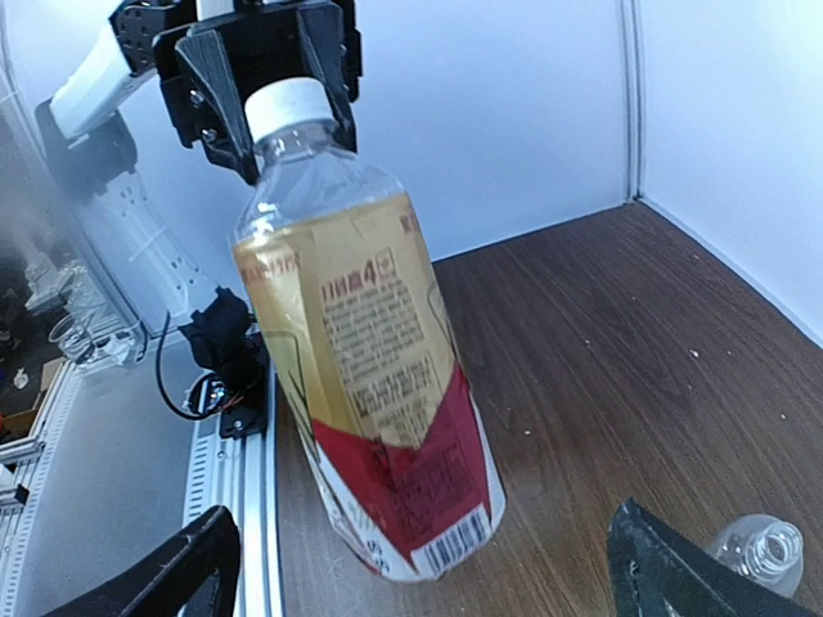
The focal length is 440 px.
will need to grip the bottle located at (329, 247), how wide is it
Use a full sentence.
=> The bottle located at (329, 247) is approximately 5.8 centimetres in width.
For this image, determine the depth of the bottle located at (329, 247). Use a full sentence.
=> The camera sees the bottle located at (329, 247) at a depth of 12.4 centimetres.
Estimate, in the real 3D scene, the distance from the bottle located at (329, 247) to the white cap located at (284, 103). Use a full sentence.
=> A string stretched from the bottle located at (329, 247) to the white cap located at (284, 103) would measure 5.2 centimetres.
